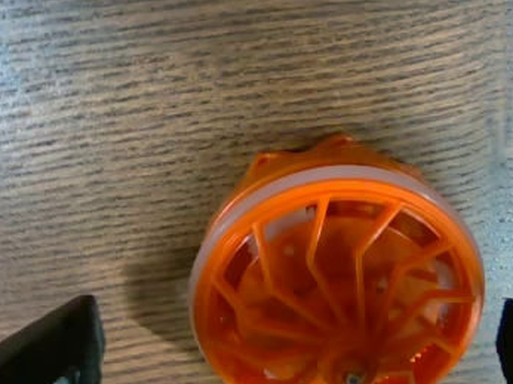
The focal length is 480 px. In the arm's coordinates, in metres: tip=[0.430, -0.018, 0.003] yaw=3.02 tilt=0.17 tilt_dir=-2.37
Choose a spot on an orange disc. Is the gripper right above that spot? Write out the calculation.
Orange disc: pixel (338, 280)
Spot straight below the gripper: (311, 320)
Offset right in the image ≈ 0.003 m
Offset up in the image ≈ 0.015 m
Image right, in the arm's axes = (cos(yaw), sin(yaw)) = (cos(3.02), sin(3.02)) = (-0.993, 0.121)
Image up, in the arm's axes = (-sin(yaw), cos(yaw)) = (-0.121, -0.993)
Move = offset right * image right + offset up * image up = 0.003 * (-0.993, 0.121) + 0.015 * (-0.121, -0.993) = (-0.005, -0.015) m
Target = tip + move = (0.430, -0.018) + (-0.005, -0.015) = (0.425, -0.033) m
Length of the move = sqrt((-0.005)^2 + (-0.015)^2) = 0.016 m
Lined up (within 0.02 m)? 0.016 < 0.02, so yes
